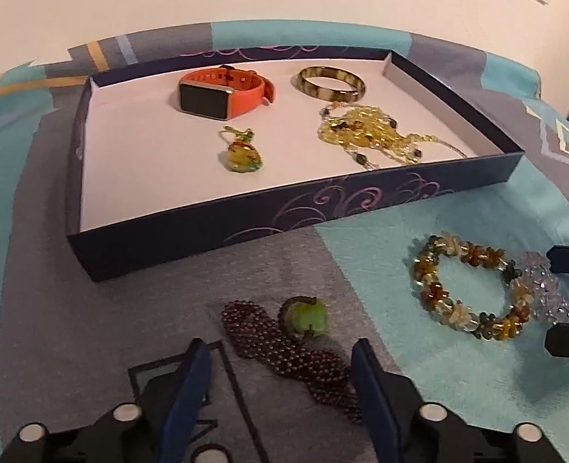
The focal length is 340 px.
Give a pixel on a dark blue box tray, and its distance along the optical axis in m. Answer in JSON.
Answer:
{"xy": [277, 223], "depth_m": 0.159}

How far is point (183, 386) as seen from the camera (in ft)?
0.279

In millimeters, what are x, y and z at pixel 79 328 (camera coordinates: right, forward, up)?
(-87, 120, -39)

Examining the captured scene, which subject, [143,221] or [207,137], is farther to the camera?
[207,137]

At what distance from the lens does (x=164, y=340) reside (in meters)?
0.123

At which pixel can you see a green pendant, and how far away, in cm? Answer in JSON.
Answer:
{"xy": [304, 318], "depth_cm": 12.9}

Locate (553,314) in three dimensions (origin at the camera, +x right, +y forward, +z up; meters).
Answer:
(0.154, 0.144, -0.043)

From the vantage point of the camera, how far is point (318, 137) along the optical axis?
0.226 meters

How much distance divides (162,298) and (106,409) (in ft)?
0.173

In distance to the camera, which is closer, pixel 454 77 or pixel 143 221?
pixel 143 221

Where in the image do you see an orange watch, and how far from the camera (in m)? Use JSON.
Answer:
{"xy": [222, 91], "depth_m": 0.212}

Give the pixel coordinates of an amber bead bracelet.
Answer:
(467, 287)

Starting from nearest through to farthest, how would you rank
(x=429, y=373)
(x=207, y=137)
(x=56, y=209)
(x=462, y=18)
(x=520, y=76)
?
(x=429, y=373)
(x=56, y=209)
(x=207, y=137)
(x=462, y=18)
(x=520, y=76)

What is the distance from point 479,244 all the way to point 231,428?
0.542 feet

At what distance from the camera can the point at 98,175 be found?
0.595ft

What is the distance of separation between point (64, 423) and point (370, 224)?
0.171 metres

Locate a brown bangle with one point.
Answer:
(331,83)

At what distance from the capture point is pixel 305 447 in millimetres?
101

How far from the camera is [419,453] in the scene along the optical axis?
0.061m

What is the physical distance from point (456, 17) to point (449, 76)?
3.79 inches

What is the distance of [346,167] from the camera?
0.682 ft

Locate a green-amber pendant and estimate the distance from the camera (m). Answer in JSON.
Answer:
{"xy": [241, 155], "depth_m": 0.191}

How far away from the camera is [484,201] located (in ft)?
0.679
